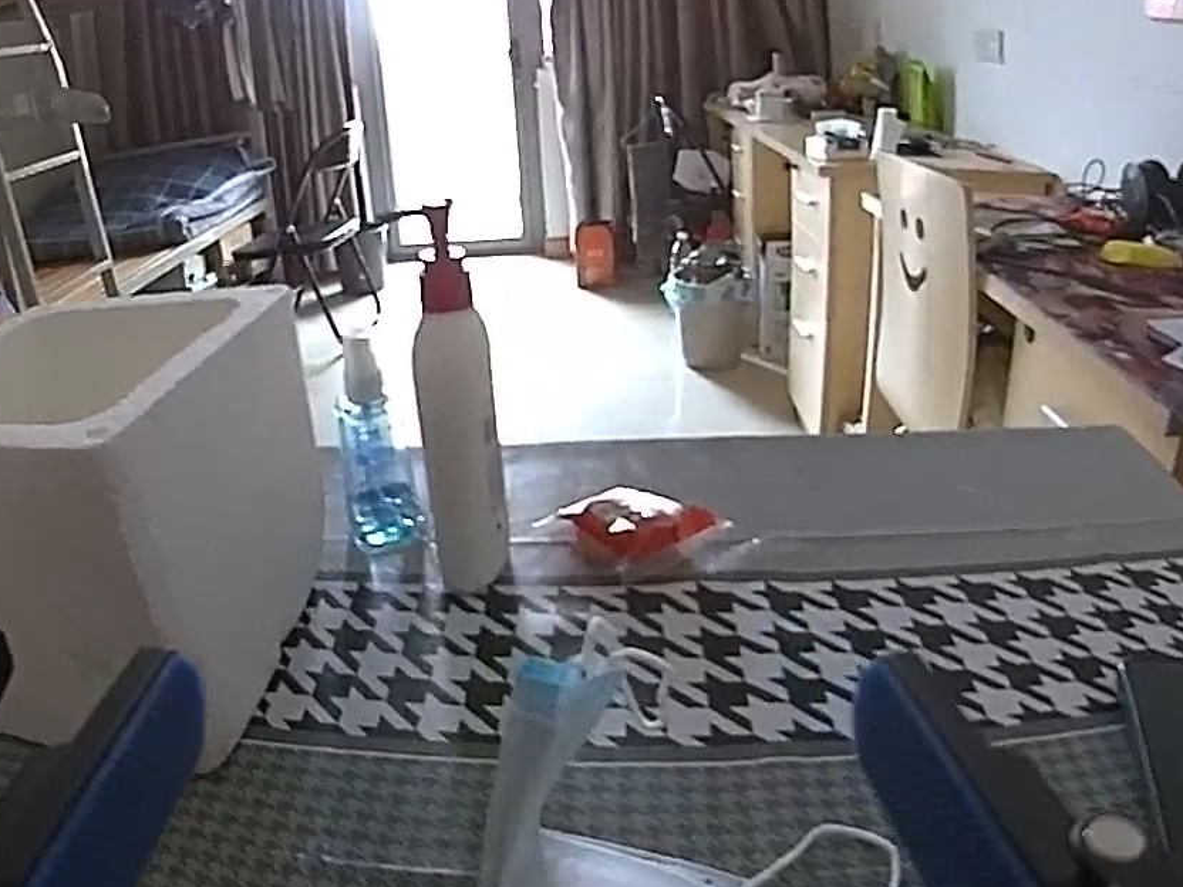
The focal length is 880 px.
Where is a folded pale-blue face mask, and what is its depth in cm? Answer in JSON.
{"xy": [593, 856], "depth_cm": 28.3}
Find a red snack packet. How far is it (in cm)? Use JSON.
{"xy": [640, 520], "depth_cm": 46.1}
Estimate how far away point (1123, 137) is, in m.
1.362
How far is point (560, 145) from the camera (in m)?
3.839
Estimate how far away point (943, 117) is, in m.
2.305
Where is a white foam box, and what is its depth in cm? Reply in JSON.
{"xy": [97, 501], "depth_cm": 27.4}
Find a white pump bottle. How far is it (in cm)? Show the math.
Position in the image: (455, 428)
Endpoints: (434, 205), (475, 594)
Size in the image = √((475 − 434)² + (594 − 205)²) = 391 px
Real size ≈ 19.9 cm
Depth = focal length × real size / size in the image = 880 × 19.9 / 391 = 44.8 cm
